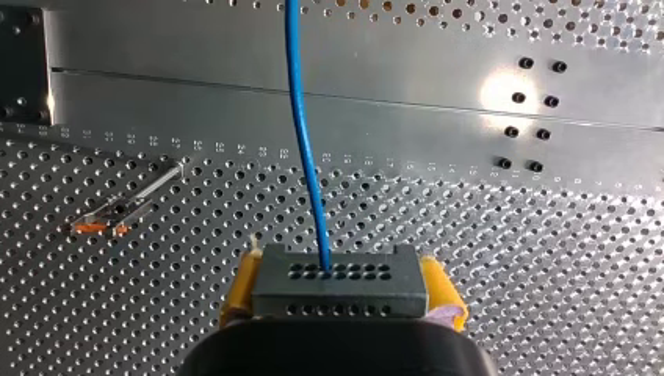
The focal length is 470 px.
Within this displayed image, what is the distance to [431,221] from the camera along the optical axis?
1.524 ft

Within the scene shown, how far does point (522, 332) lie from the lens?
1.643 ft

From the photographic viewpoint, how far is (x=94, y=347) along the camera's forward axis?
0.500 meters

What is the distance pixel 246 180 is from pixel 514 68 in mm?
263

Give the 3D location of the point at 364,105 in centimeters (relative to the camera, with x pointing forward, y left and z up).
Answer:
(42.7, -2.7, 8.7)

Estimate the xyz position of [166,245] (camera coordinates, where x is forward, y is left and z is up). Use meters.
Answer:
(0.466, 0.165, -0.043)

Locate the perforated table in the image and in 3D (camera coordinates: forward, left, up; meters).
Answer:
(548, 274), at (0.479, -0.218, -0.075)

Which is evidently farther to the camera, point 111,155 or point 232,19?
point 111,155

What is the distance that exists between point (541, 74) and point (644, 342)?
314 mm

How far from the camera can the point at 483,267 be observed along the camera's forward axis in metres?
0.477

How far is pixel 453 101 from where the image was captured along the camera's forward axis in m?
0.427

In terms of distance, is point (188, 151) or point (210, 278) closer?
point (188, 151)

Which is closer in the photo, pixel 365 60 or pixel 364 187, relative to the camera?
pixel 365 60

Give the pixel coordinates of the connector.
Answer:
(337, 271)

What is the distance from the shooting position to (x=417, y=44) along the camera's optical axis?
16.22 inches

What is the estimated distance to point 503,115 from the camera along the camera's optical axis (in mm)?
432

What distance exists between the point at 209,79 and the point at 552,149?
32.0 cm

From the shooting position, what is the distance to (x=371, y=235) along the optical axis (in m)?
0.467

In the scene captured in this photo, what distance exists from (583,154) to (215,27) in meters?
0.353
